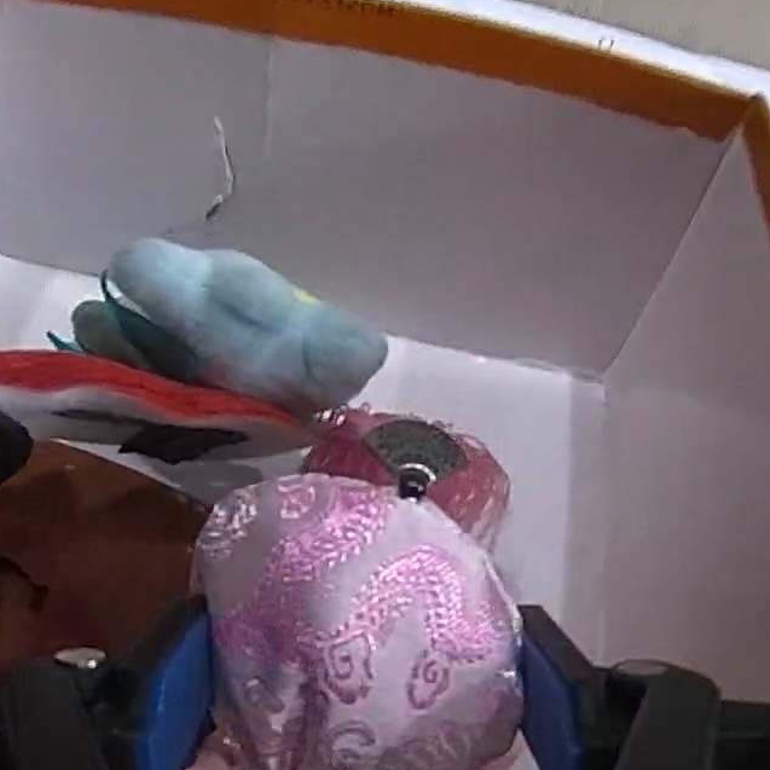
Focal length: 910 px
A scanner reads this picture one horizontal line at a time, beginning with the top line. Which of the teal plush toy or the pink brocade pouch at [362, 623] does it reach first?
the teal plush toy
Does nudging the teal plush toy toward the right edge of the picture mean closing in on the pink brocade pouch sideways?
yes
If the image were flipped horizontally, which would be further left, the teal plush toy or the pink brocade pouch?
the pink brocade pouch
